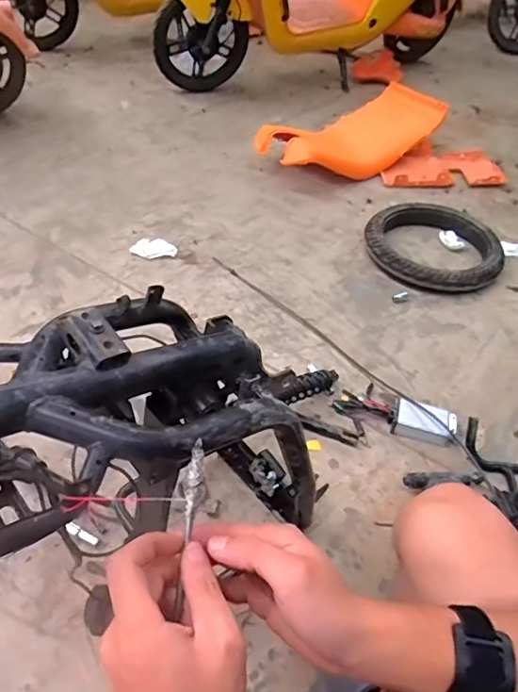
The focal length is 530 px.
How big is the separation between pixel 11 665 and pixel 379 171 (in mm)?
1440

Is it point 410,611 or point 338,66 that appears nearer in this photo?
point 410,611

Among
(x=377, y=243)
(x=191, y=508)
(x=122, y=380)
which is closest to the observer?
(x=191, y=508)

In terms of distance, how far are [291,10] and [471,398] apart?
1455mm

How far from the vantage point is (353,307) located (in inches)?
49.51

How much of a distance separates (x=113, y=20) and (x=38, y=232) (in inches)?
47.04

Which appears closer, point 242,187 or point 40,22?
point 242,187

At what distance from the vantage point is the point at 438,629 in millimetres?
328

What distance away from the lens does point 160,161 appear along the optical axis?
5.297 feet

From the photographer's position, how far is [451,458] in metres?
0.972

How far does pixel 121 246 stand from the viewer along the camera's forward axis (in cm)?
135.9

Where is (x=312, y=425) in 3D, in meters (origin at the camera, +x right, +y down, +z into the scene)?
(0.102, 0.153, 1.007)

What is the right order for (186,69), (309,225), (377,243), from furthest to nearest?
(186,69) → (309,225) → (377,243)

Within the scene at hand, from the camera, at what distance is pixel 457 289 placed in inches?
49.93

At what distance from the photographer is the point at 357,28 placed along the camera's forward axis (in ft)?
5.977

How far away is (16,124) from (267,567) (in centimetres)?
184.3

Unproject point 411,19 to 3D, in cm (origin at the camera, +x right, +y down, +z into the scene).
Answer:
(53.1, -113.9, 183.3)

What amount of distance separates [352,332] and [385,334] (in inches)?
3.01

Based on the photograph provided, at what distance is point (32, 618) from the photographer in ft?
2.475

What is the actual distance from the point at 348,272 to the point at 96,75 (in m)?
1.329

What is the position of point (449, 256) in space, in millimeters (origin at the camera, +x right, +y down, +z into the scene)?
(496, -231, 1365)

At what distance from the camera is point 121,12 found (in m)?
2.013
